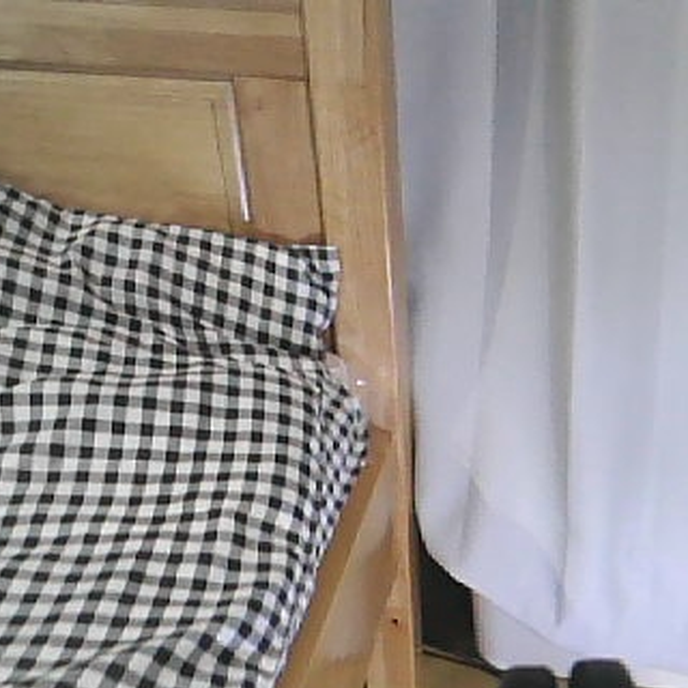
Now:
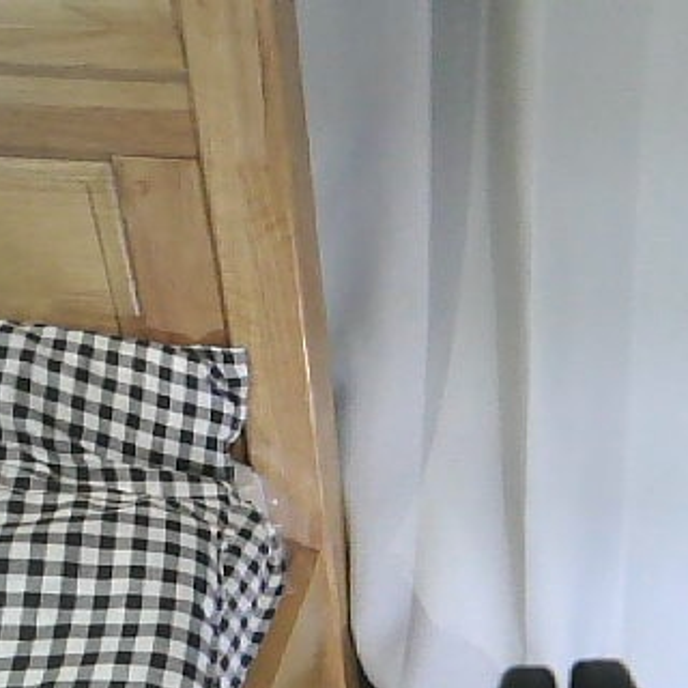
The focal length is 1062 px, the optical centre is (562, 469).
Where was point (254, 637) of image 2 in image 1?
[344, 487]
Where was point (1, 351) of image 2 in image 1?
[136, 243]
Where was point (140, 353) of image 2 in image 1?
[250, 249]
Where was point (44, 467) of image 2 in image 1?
[172, 340]
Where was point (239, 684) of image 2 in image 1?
[334, 522]
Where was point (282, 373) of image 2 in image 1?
[367, 271]
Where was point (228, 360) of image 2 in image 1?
[323, 257]
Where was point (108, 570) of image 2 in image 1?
[234, 412]
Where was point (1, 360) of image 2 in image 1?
[136, 250]
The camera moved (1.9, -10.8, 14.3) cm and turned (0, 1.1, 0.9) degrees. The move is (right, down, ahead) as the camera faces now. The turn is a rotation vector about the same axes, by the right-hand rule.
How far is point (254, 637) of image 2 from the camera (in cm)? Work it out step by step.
Same point in image 1: (344, 487)
Lens distortion: small
With the camera's turn undone = (344, 487) rotated by (0, -1.1, -0.9) degrees = (323, 491)
Disparity in y = 491 − 637 = -146 px
Pixels from centre = 491 − 469 = 22 px
Depth = (focal length × move down − pixels from centre × move ahead) ÷ disparity = (1062 × (-10.8) − 22 × 14.3) ÷ (-146) = (-11469.6 − 314.6) ÷ (-146) = -11784.2 ÷ (-146) = 80.7 cm
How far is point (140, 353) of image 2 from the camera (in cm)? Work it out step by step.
Same point in image 1: (250, 249)
Lens distortion: small
With the camera's turn undone = (250, 249) rotated by (0, -1.1, -0.9) degrees = (224, 253)
Disparity in y = 253 − 353 = -100 px
Pixels from centre = 253 − 469 = -216 px
Depth = (focal length × move down − pixels from centre × move ahead) ÷ disparity = (1062 × (-10.8) − (-216) × 14.3) ÷ (-100) = (-11469.6 − (-3088.8)) ÷ (-100) = -8380.8 ÷ (-100) = 83.8 cm
